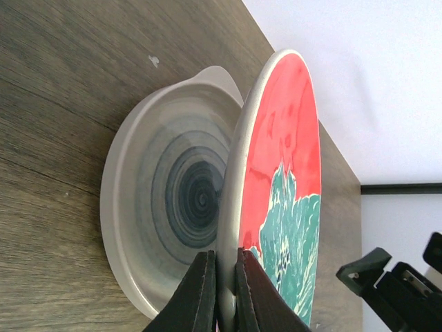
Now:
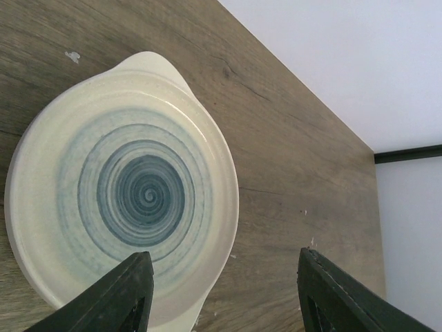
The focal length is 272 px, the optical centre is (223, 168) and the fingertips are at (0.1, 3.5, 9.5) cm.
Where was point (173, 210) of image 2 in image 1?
[218, 216]
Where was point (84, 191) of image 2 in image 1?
[156, 188]
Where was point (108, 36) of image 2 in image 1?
[180, 46]
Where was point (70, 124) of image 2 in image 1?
[153, 123]
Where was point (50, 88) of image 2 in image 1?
[135, 87]
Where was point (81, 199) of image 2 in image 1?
[154, 196]
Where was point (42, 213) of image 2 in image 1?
[124, 205]
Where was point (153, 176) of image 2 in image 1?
[207, 181]
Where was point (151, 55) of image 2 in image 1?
[220, 70]
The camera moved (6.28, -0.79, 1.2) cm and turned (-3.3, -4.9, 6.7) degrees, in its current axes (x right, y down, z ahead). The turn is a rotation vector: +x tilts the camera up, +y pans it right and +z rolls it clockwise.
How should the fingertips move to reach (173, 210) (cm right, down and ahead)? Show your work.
Same point in image 1: (218, 216)
Lens distortion: small
Corrected for the turn = (218, 216) rotated by (3.3, 4.9, -6.7) degrees = (246, 199)
Disparity in x = 246 − 173 = 73 px
Pixels from centre = 246 − 223 = 23 px
Depth = (focal length × move right − pixels from centre × move ahead) / disparity = (272 × 6.28 − 23 × 1.2) / 73 = (1708.16 − 27.6) / 73 = 1680.56 / 73 = 23.0 cm
Right of the camera = (x − centre x) × depth / focal length = (173 − 223) × 23.0 / 272 = -4.2 cm
Down from the camera = (y − centre y) × depth / focal length = (210 − 168) × 23.0 / 272 = 3.6 cm
Offset = (right, down, depth) − fingertips = (-4.2, 3.6, 23.0) − (0.1, 3.5, 9.5) = (-4.3, 0.1, 13.5) cm
If I closed now, would that point be between the fingertips? no
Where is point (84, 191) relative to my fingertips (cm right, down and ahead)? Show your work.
Same point in image 1: (156, 188)
Lens distortion: small
Corrected for the turn = (156, 188) rotated by (3.3, 4.9, -6.7) degrees = (182, 178)
Disparity in x = 182 − 84 = 98 px
Pixels from centre = 182 − 223 = -41 px
Depth = (focal length × move right − pixels from centre × move ahead) / disparity = (272 × 6.28 − (-41) × 1.2) / 98 = (1708.16 − (-49.2)) / 98 = 1757.36 / 98 = 17.9 cm
Right of the camera = (x − centre x) × depth / focal length = (84 − 223) × 17.9 / 272 = -9.1 cm
Down from the camera = (y − centre y) × depth / focal length = (191 − 168) × 17.9 / 272 = 1.5 cm
Offset = (right, down, depth) − fingertips = (-9.1, 1.5, 17.9) − (0.1, 3.5, 9.5) = (-9.2, -2.0, 8.4) cm
If I closed now, would that point be between the fingertips? no
